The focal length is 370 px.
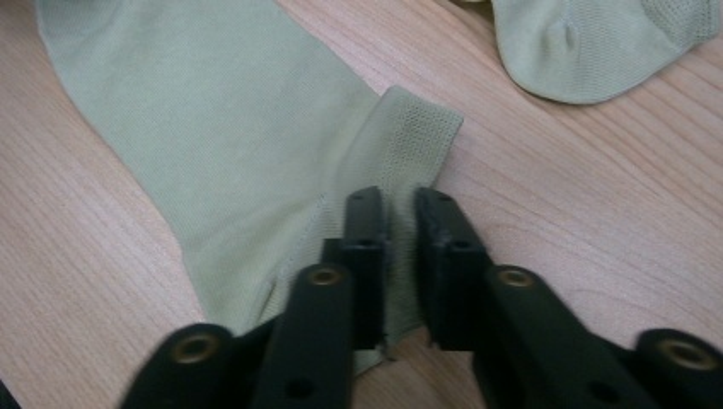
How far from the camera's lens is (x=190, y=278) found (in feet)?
0.363

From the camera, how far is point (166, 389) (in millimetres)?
51

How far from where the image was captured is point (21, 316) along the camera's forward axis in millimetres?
109

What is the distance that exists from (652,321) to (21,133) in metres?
0.209

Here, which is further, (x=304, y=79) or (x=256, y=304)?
(x=304, y=79)

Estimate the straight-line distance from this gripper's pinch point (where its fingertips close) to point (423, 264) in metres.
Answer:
0.030

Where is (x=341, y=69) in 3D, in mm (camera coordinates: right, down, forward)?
(-7, -48, 131)

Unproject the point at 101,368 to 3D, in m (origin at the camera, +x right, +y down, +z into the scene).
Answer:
(-0.073, 0.047, 0.104)

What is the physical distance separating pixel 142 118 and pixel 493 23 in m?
0.130

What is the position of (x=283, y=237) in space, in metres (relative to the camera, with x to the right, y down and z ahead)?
(-0.020, 0.009, 0.096)

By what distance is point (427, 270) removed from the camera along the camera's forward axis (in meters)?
0.081

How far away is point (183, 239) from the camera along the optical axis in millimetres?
113

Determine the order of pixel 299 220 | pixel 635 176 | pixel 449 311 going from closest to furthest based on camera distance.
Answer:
pixel 449 311
pixel 299 220
pixel 635 176

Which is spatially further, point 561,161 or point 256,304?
point 561,161

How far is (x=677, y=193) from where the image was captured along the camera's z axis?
0.117 meters

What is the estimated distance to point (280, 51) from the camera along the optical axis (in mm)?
133

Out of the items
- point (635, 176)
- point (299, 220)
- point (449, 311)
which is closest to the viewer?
point (449, 311)

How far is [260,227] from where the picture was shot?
4.31 inches

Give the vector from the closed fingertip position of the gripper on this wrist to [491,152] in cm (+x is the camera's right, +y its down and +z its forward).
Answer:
(3.4, -2.3, 0.9)

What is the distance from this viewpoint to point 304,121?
125 millimetres

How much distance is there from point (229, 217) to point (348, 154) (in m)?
0.043

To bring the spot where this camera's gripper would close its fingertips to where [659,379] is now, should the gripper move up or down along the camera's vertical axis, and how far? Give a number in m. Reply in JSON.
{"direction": "down", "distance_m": 0.019}

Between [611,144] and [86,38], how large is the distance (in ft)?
0.621

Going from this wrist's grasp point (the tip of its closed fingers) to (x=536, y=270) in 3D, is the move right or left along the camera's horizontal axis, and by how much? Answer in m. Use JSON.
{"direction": "right", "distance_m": 0.043}

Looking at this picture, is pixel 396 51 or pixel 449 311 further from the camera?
pixel 396 51

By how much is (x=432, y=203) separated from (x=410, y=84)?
5.7cm

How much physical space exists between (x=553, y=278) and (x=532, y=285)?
0.163 feet
